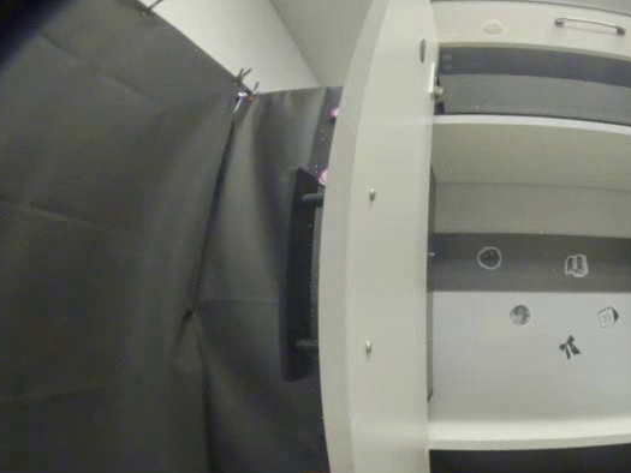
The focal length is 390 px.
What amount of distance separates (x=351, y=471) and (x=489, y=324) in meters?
0.506

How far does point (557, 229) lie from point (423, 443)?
475 millimetres

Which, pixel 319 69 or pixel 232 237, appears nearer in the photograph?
pixel 232 237

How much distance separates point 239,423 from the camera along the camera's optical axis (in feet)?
3.133

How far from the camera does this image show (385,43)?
227mm

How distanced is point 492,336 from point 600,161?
0.383m

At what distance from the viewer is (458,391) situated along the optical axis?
56.2 cm

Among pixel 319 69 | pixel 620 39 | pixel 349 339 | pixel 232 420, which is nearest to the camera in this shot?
pixel 349 339

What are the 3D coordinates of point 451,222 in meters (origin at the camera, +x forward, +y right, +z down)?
(0.645, 0.235, -0.031)

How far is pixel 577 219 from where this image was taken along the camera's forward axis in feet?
1.831

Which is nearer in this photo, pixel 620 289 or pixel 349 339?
pixel 349 339

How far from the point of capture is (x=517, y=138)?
0.479m

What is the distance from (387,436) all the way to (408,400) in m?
0.077

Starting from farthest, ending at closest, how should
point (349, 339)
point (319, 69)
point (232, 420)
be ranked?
point (319, 69), point (232, 420), point (349, 339)

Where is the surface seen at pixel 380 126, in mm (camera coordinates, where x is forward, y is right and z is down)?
(234, 35, -79)

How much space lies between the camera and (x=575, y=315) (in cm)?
51.7

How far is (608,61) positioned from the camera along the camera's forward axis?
414mm

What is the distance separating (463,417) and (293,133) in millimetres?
1014

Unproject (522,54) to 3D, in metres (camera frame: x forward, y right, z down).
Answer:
(0.475, 0.271, -0.340)

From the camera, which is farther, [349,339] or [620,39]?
[620,39]

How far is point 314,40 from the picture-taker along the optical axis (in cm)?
194.1

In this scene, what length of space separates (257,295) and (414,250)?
0.756m

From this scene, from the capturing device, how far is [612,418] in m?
0.312
